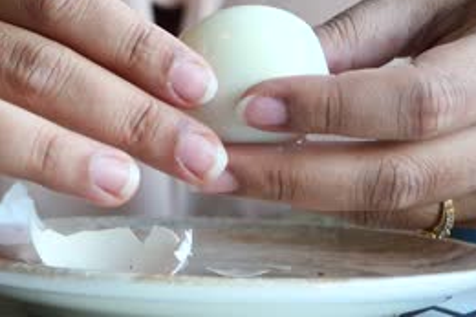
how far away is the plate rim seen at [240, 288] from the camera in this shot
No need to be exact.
Looks like 44 cm.

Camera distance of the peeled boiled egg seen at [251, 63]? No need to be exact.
The peeled boiled egg seen at [251, 63] sits about 52 cm away.

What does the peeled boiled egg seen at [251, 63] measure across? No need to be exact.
Maybe 4 cm.

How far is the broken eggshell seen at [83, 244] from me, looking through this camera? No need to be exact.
The camera is 51 cm from the broken eggshell seen at [83, 244].

